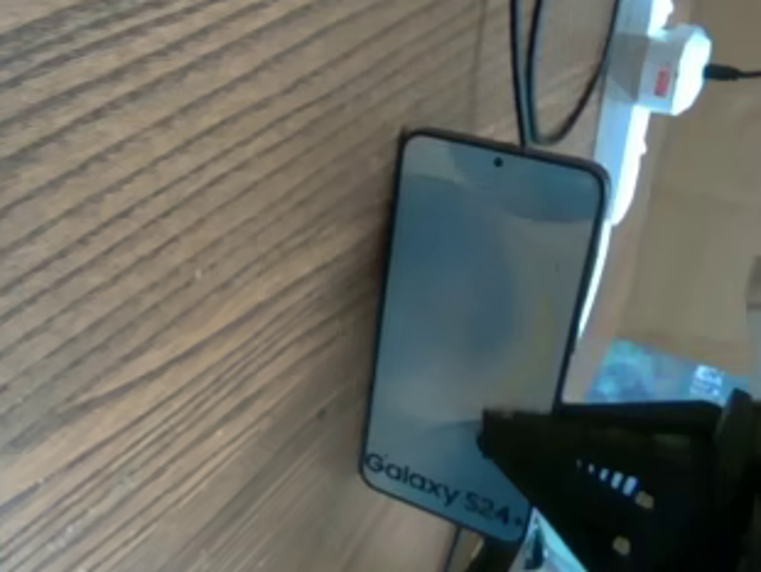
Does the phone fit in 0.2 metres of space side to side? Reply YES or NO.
YES.

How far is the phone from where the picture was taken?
~0.279 metres.

